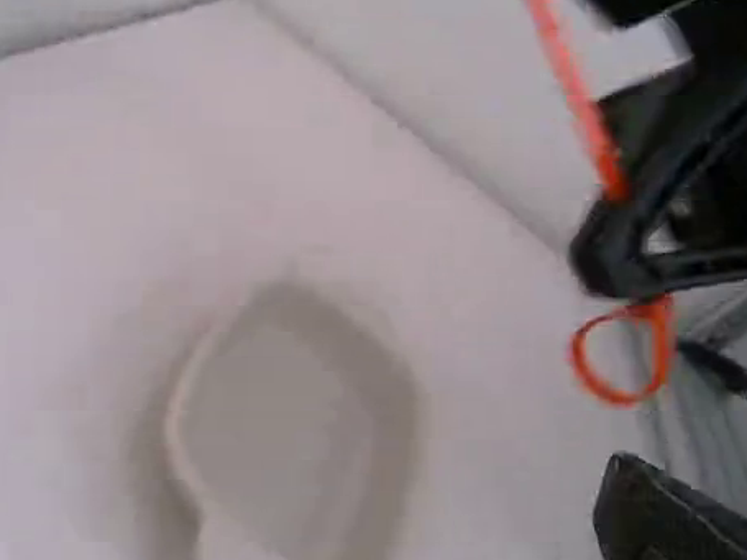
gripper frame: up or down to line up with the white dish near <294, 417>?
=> down
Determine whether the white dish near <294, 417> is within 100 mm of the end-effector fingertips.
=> no
